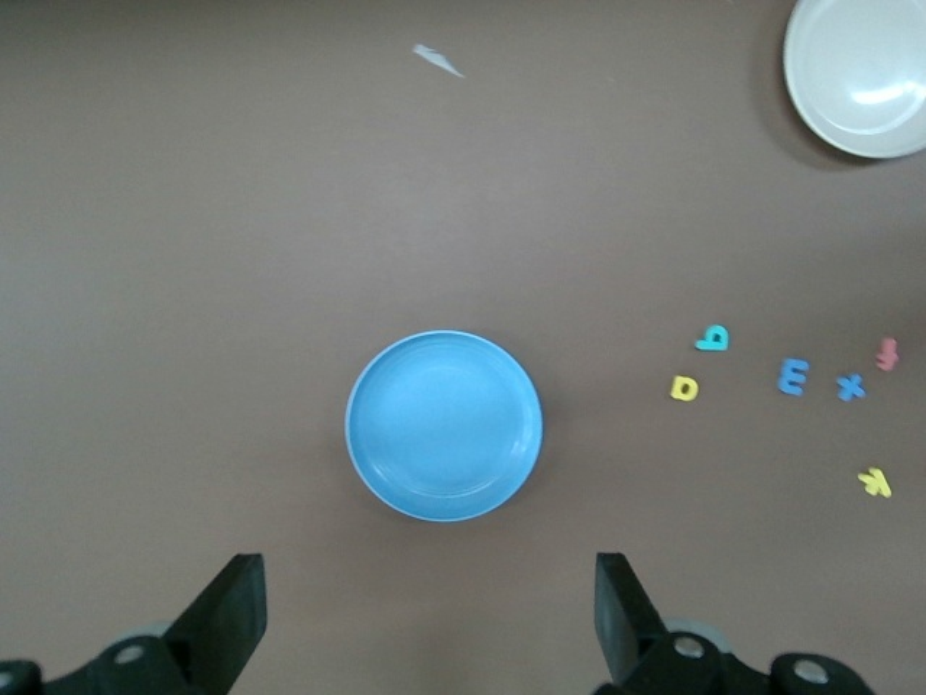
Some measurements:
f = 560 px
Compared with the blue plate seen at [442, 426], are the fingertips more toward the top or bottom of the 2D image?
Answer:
bottom
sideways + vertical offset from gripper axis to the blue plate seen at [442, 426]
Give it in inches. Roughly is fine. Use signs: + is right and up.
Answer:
(-1, -2)
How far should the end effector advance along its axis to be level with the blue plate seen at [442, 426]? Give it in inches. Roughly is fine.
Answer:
16
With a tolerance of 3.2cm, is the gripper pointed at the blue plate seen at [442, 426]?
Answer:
no
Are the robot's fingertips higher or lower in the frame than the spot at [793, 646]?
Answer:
higher
